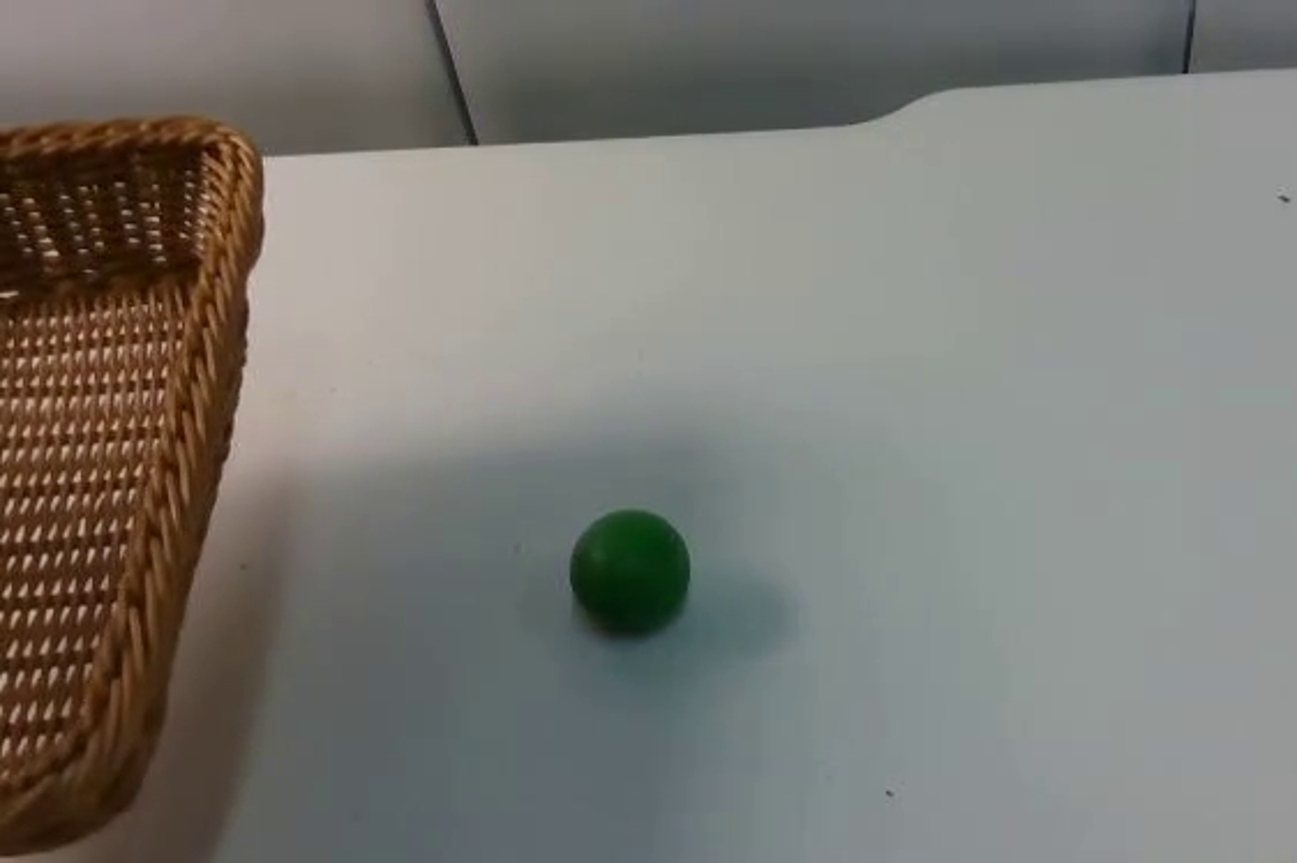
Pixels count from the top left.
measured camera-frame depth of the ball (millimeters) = 500
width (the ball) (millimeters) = 43
